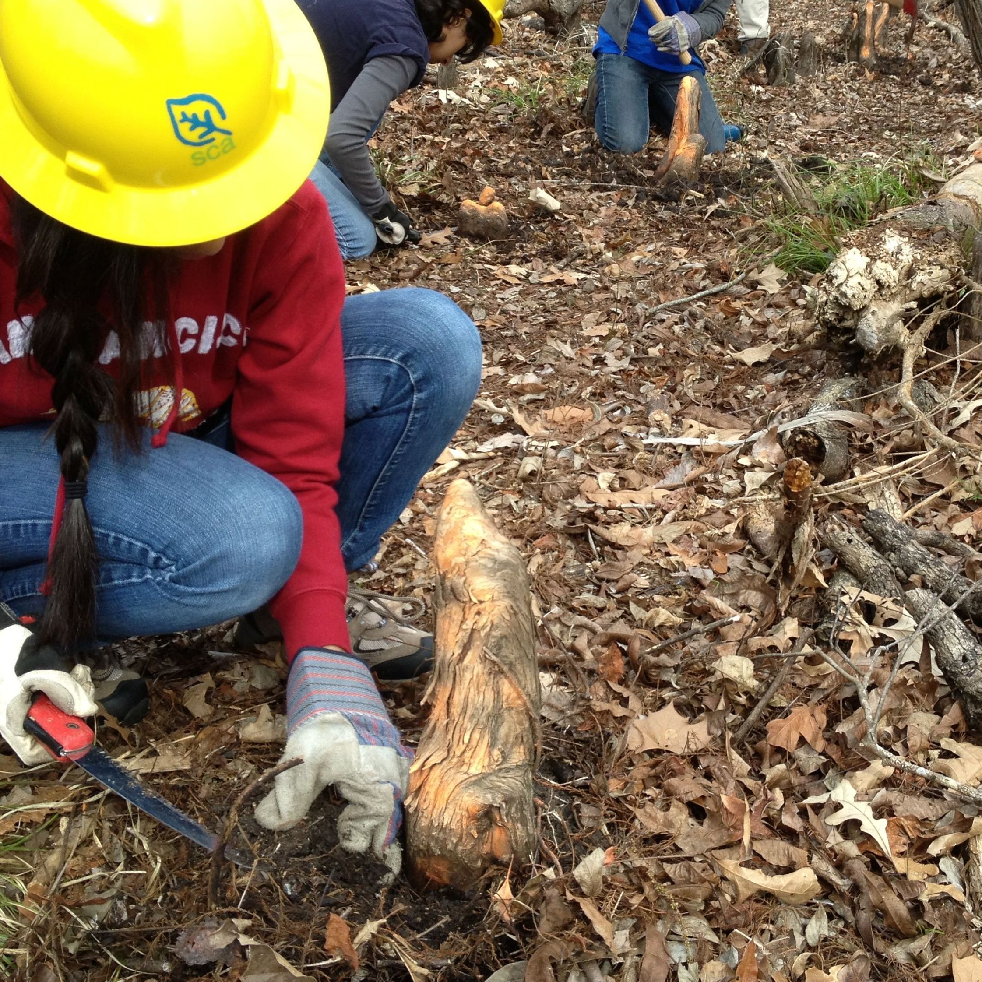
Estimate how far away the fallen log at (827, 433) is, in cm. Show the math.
Edges: (861, 381), (803, 458)
Actual span ≈ 26.2 cm
Span in the image = sqrt((861 - 803)^2 + (458 - 381)^2) = 96 px
Focal length ≈ 1030 px
Distance from the camera = focal length * actual span / span in the image = 1030 * 26.2 / 96 = 281.1 cm
